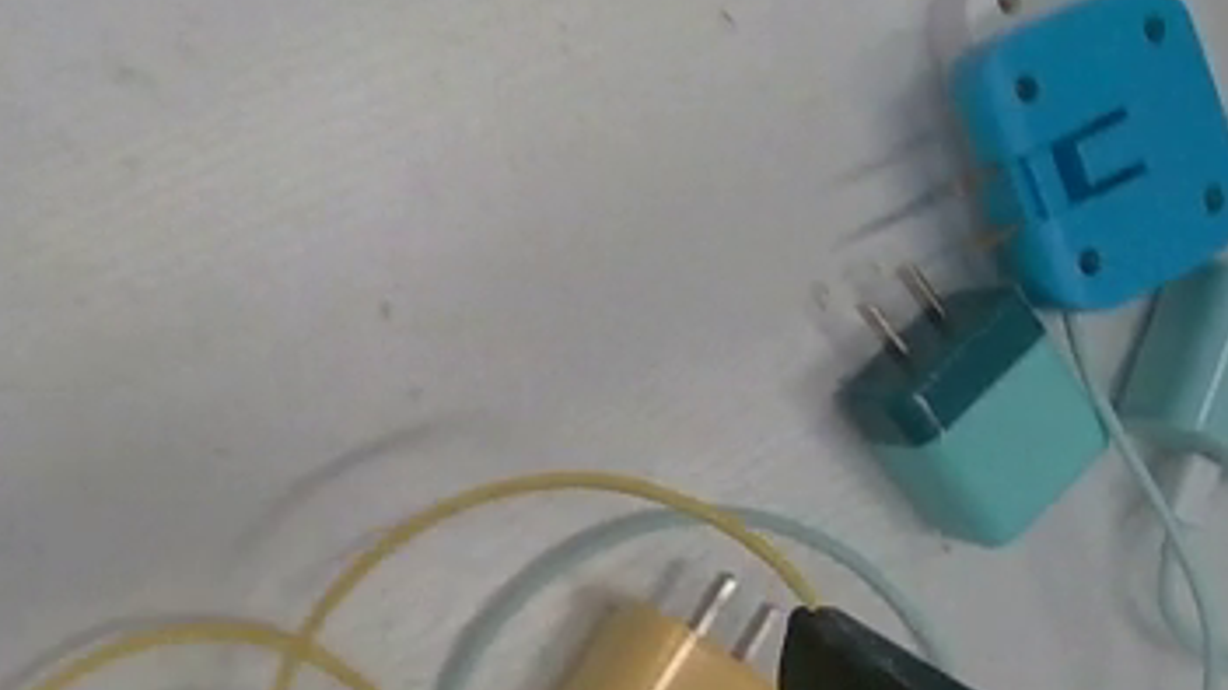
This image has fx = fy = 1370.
From where the picture was taken, the teal plug at <970, 408> is about 29.0 centimeters away.
The width of the teal plug at <970, 408> is 4.5 centimeters.
